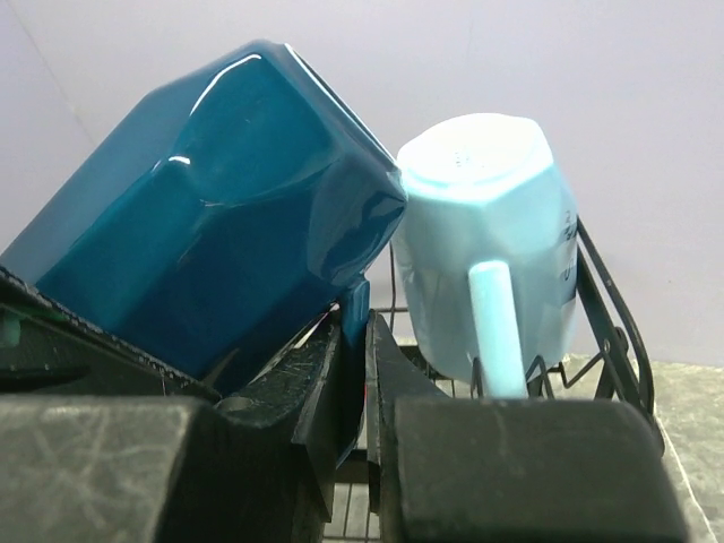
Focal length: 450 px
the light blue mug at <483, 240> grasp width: 3 inches
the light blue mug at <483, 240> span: 4 inches
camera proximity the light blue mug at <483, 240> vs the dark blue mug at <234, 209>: The dark blue mug
